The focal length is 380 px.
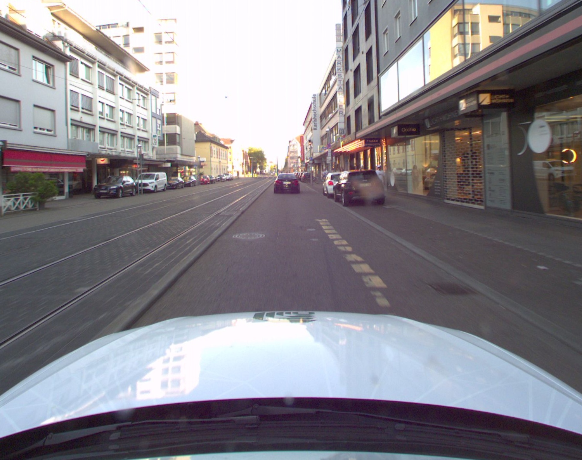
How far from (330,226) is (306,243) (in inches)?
102

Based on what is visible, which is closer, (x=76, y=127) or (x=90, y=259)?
(x=90, y=259)

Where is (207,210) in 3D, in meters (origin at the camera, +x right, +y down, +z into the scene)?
(-3.36, -0.83, 15.12)

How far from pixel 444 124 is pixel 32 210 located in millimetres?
19797

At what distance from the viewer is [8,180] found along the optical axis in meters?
22.0

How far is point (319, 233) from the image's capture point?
949cm

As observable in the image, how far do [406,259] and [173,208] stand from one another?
1222 centimetres

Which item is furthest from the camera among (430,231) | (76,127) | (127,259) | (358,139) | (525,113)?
(76,127)

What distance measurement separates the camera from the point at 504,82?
9.06 m

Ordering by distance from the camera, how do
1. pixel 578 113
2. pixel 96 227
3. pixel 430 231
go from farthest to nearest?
1. pixel 578 113
2. pixel 96 227
3. pixel 430 231

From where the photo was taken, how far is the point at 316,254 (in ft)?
23.2

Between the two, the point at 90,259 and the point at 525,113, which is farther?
the point at 525,113

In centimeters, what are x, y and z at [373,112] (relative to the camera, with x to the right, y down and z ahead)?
(609, -854, 2683)

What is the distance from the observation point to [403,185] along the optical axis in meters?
23.1

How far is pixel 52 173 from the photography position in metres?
27.0

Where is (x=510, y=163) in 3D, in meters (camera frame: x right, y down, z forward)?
(6.31, -1.92, 10.83)

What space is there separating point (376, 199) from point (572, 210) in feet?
24.1

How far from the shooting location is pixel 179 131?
58562 millimetres

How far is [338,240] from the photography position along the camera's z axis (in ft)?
28.2

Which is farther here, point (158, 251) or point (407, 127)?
point (407, 127)

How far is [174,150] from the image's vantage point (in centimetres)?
5771

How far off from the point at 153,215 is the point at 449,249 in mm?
10193

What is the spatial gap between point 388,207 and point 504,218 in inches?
198
